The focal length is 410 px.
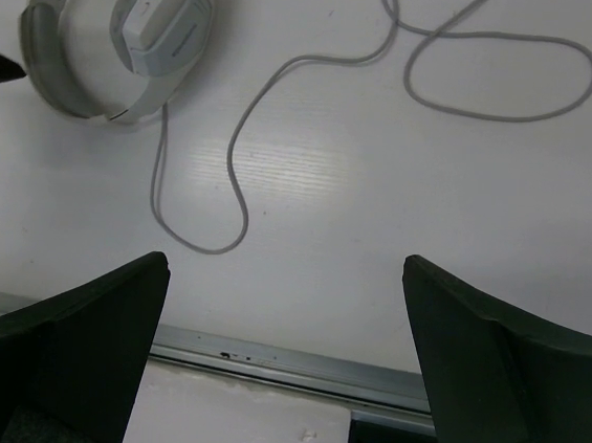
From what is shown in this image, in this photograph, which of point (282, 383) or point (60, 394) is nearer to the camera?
point (60, 394)

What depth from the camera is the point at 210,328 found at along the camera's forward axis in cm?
44.7

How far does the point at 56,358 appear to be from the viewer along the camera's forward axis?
0.084 m

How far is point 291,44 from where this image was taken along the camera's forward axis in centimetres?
41.1

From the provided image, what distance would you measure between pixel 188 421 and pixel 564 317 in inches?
15.30

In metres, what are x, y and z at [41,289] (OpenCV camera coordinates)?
(-0.309, 0.083, 0.500)

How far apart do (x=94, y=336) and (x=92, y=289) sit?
13 millimetres

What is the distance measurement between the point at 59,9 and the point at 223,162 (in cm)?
26.7

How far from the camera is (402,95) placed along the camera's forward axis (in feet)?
1.270

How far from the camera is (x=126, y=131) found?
1.512 feet

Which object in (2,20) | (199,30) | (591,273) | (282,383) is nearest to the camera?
(591,273)

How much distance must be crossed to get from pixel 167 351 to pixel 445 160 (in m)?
0.356

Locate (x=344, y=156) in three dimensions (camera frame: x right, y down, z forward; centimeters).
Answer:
(4.7, -6.4, 40.4)

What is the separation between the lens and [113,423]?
0.360 feet

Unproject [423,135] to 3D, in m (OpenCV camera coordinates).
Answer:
(0.120, -0.081, 0.384)

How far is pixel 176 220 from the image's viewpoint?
1.479 ft

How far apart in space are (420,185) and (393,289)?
0.103 meters

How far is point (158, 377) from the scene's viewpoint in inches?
17.96

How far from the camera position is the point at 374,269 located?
0.401m

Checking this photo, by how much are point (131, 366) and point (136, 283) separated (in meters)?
0.024

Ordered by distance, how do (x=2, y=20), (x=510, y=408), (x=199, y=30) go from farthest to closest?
(x=2, y=20)
(x=199, y=30)
(x=510, y=408)

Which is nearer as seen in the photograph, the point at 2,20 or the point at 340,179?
the point at 340,179

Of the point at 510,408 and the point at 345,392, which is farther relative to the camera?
the point at 345,392
